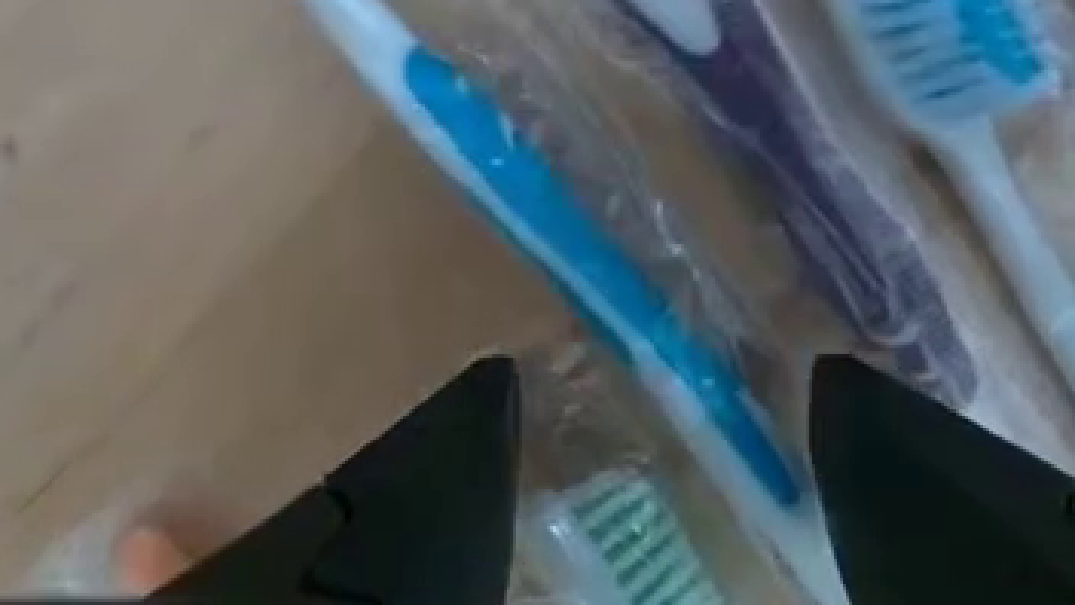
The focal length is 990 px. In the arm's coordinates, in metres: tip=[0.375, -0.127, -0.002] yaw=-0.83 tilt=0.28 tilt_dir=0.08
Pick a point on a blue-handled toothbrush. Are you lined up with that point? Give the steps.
Blue-handled toothbrush: at (557, 255)
Spot straight below the gripper: (655, 390)
Offset right in the picture ~ -0.011 m
Offset up in the picture ~ 0.017 m
Picture right, in the arm's axes = (cos(yaw), sin(yaw)) = (cos(-0.83), sin(-0.83)) = (0.675, -0.738)
Picture up, in the arm's axes = (-sin(yaw), cos(yaw)) = (0.738, 0.675)
Move = offset right * picture right + offset up * picture up = -0.011 * (0.675, -0.738) + 0.017 * (0.738, 0.675) = (0.005, 0.020) m
Target = tip + move = (0.375, -0.127) + (0.005, 0.020) = (0.380, -0.107) m
Length of the move = sqrt(0.005**2 + 0.020**2) = 0.021 m
Lined up (within 0.02 m)? 0.021 >= 0.02, so no
